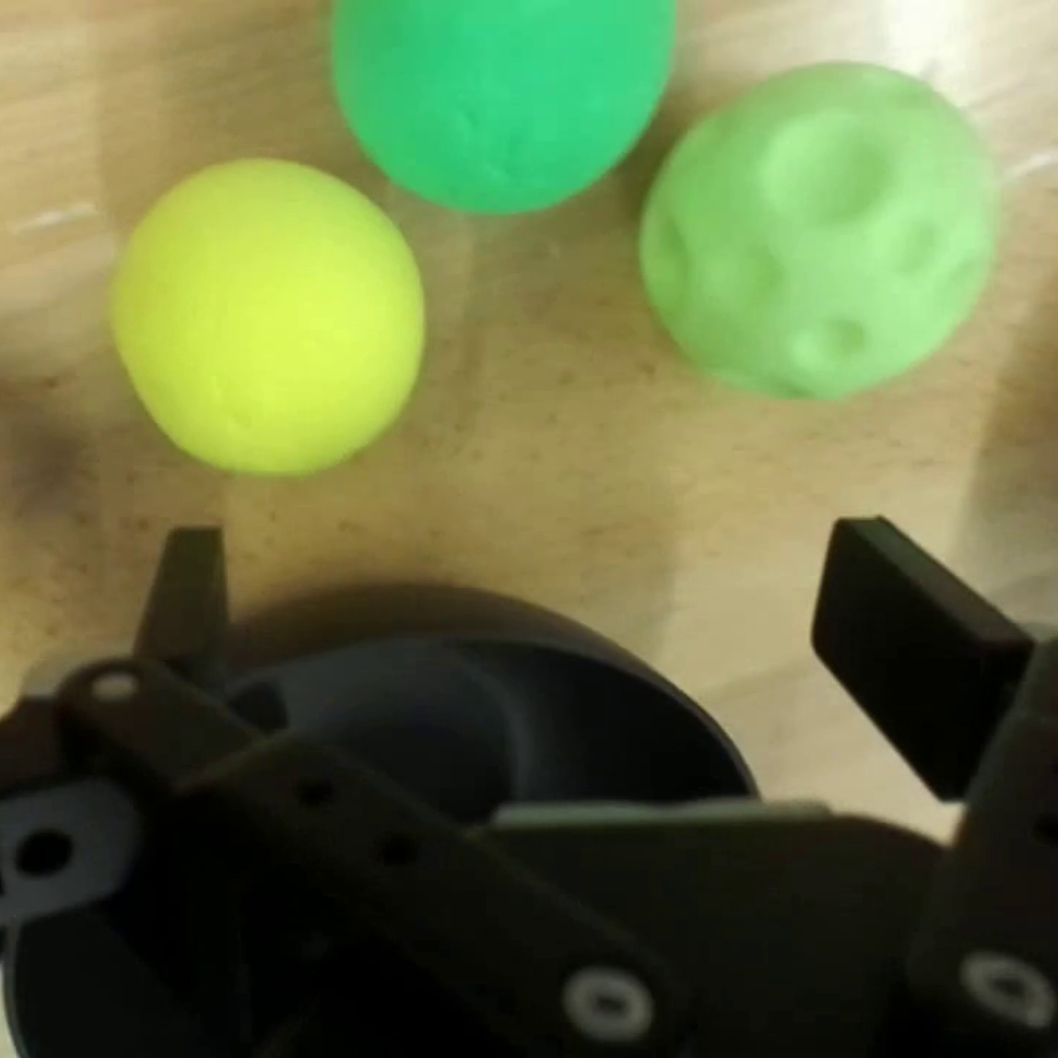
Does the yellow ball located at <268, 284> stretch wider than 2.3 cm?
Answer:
yep
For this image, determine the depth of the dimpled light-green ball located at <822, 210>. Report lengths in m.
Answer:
0.189 m
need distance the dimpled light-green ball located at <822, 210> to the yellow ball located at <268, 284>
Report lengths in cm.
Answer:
9.8 cm
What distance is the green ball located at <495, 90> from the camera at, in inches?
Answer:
6.8 in
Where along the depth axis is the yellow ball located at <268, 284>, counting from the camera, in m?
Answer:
0.183 m
